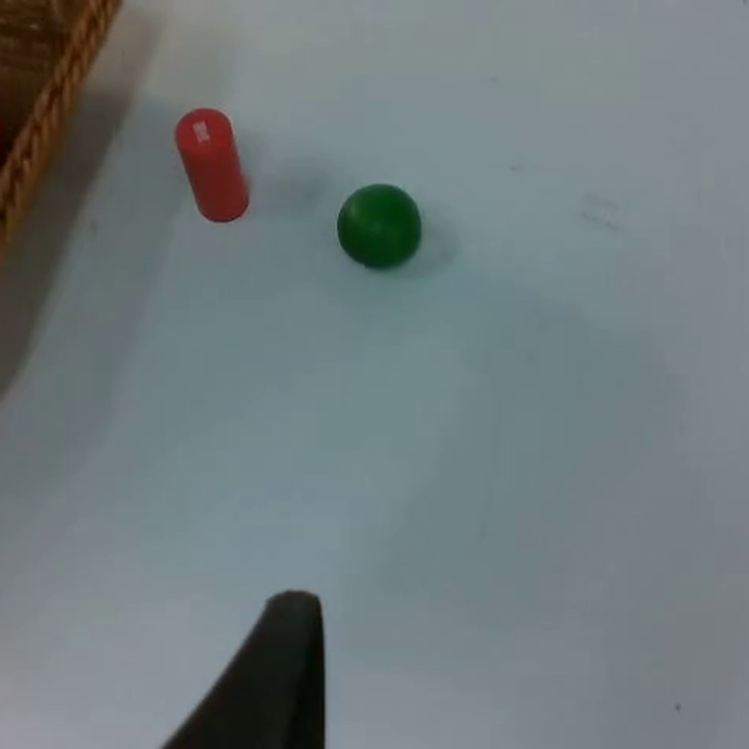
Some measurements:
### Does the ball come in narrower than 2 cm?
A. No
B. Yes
A.

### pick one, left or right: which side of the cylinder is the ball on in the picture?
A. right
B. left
A.

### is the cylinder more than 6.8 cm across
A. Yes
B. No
B.

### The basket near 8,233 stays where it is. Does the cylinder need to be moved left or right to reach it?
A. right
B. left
B.

